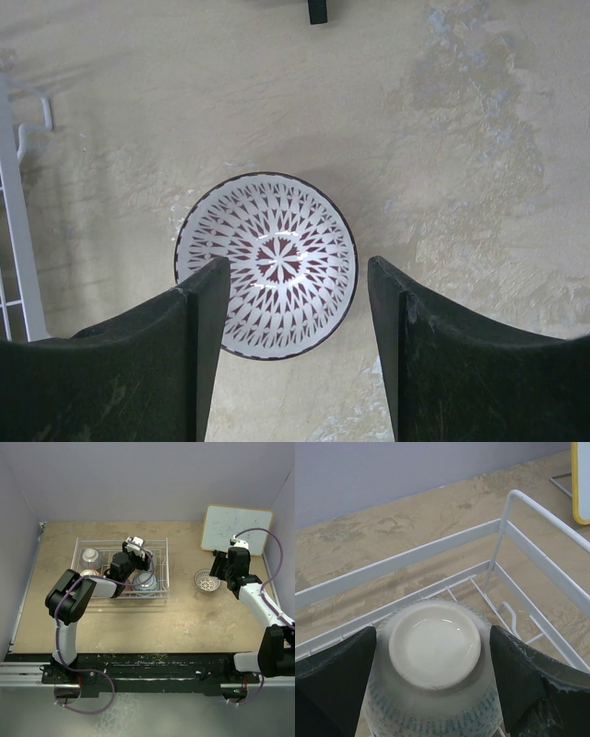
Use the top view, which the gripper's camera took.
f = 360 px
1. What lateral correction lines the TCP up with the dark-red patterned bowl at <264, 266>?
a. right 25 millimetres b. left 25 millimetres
b
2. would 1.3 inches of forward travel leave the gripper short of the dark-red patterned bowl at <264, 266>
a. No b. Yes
b
